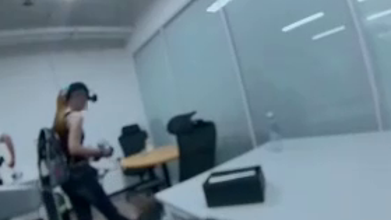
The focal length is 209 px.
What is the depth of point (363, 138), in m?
0.952
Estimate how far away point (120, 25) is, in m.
3.603
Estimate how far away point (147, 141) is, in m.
2.478
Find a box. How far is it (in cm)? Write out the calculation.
Location: (234, 185)
Endpoints: (203, 190), (264, 184)
Apparent size = sqrt((264 - 203)^2 + (190 - 184)^2) = 61 px
Physical size: about 20.7 cm
Distance from the camera = focal length * physical size / apparent size = 209 * 20.7 / 61 = 70.9 cm
